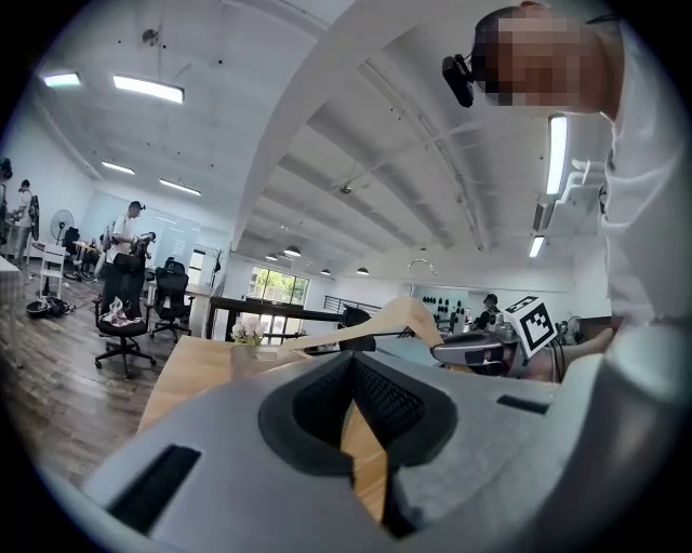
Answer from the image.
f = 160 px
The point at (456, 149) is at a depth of 168 centimetres.
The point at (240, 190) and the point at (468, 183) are 563 centimetres apart.
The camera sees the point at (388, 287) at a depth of 579 centimetres.
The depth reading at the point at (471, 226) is 332 centimetres.
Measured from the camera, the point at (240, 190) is 402 centimetres away.
